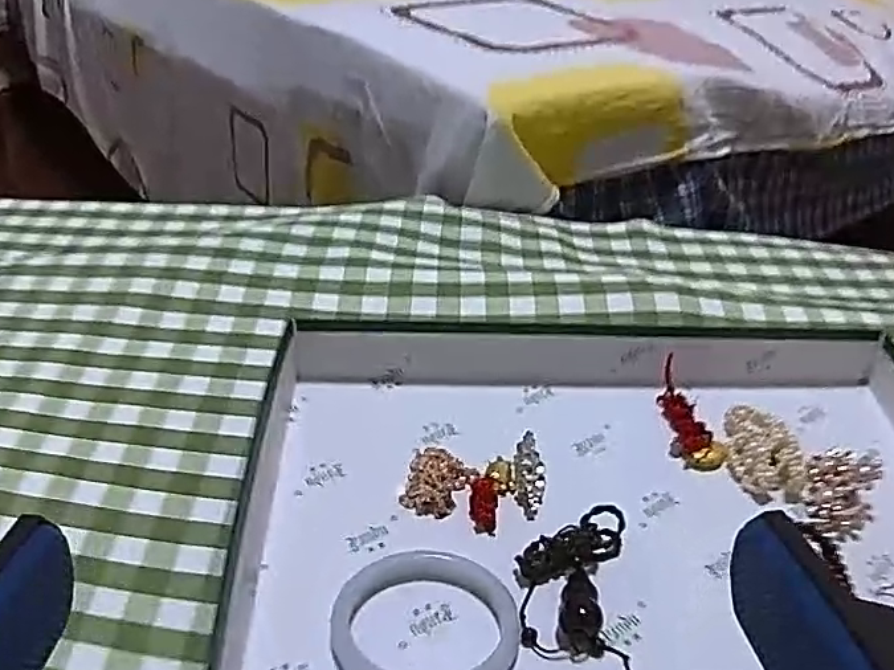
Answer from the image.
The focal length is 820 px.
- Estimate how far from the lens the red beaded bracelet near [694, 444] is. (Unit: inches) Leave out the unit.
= 14.5
